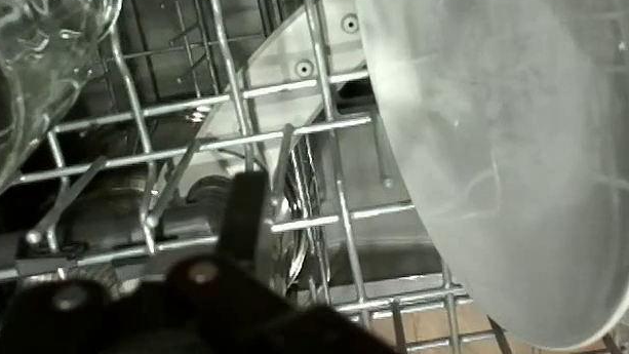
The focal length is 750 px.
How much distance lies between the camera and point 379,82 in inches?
12.88

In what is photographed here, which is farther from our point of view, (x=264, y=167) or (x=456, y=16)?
(x=264, y=167)

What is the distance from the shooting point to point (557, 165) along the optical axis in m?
0.214

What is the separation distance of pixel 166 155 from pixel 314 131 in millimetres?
71

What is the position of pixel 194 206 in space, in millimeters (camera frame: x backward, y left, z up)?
(-363, 57, -14)

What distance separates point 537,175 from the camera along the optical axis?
0.753 ft

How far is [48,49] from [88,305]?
5.61 inches

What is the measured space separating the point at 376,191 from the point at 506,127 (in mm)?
139

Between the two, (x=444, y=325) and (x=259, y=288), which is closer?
(x=259, y=288)

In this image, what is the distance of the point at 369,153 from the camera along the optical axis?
370 mm

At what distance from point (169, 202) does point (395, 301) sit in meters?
0.119

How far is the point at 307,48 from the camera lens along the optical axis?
35.8 centimetres

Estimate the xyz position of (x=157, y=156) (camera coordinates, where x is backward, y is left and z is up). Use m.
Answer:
(-0.358, 0.074, 0.010)

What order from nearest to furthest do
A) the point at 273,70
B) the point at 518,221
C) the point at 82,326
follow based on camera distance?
1. the point at 82,326
2. the point at 518,221
3. the point at 273,70

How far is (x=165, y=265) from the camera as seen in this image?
0.342 m

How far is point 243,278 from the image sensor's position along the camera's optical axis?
0.381 feet

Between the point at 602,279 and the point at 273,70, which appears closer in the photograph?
the point at 602,279

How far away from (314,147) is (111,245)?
0.107 meters

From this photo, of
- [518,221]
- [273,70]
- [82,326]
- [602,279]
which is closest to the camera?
[82,326]

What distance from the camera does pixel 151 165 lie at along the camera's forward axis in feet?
1.192

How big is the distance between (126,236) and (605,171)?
23.4cm

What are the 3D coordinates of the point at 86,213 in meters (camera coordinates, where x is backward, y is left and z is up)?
(-0.363, 0.108, -0.017)

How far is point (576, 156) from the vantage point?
0.203 metres
